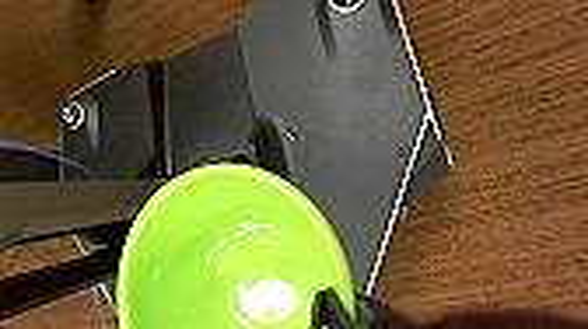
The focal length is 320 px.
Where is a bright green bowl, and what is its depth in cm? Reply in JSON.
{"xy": [232, 253], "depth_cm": 17.3}
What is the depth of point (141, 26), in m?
0.886
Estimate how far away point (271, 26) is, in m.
0.471
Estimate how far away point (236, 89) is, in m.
0.522
